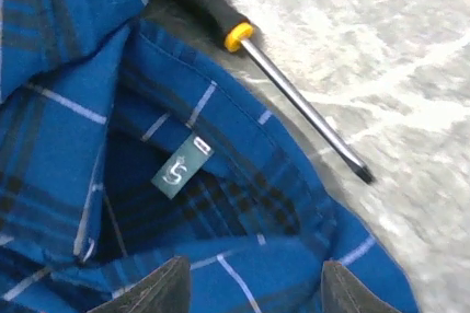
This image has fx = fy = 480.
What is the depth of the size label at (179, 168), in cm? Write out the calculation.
Actual size ≈ 3.6 cm
Endpoints: (161, 190), (203, 141)
Size in the image = √((203 - 161)² + (190 - 141)²) = 65 px
Depth = focal length · actual size / size in the image = 480 · 3.6 / 65 = 26.6 cm
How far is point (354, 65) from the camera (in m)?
0.241
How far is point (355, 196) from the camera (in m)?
0.249
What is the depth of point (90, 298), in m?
0.259
